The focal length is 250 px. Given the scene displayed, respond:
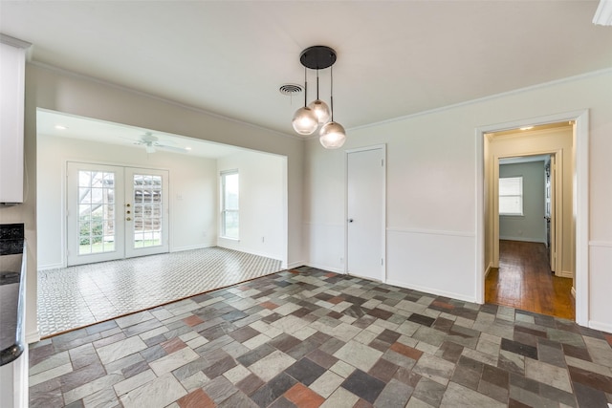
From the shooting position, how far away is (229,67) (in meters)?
2.40

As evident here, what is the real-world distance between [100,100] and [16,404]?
108 inches

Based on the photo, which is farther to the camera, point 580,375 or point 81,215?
point 81,215

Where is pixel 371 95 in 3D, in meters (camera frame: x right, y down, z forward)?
(0.77, -1.28, 2.98)

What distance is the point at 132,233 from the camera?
5805 millimetres

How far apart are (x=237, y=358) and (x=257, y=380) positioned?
0.32 meters

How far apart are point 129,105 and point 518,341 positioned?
4591 mm

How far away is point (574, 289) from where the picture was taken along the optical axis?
3.44 metres

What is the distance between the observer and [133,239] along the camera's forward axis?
5816 millimetres

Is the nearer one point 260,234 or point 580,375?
point 580,375

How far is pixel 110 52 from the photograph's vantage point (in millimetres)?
2154

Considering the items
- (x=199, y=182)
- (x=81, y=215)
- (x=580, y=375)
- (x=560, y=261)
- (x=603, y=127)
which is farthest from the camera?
(x=199, y=182)

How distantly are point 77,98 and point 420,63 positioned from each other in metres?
3.31

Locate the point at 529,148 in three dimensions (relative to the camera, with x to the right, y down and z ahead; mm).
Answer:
(3880, -964, 4426)

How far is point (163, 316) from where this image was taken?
2.81 meters

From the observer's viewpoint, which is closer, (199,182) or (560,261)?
(560,261)

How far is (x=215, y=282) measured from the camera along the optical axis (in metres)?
3.99

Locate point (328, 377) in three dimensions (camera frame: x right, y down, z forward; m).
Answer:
(0.16, 1.27, 1.86)

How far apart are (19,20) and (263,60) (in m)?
1.70

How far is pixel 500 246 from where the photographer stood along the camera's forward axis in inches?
285

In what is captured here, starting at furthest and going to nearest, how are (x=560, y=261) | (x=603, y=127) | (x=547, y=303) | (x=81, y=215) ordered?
(x=81, y=215) > (x=560, y=261) > (x=547, y=303) > (x=603, y=127)

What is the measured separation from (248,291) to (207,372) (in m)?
1.66

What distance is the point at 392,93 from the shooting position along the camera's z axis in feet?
9.65
